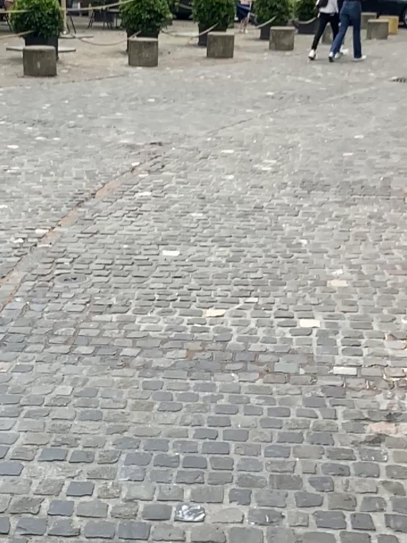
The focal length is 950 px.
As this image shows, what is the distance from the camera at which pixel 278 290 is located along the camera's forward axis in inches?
192

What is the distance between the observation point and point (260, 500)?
289cm

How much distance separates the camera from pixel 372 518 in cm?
279

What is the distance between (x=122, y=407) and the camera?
356 cm

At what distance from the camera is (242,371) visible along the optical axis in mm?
3900

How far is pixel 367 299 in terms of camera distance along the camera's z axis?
4.75m

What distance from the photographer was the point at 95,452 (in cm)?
320

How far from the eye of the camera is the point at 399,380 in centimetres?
382
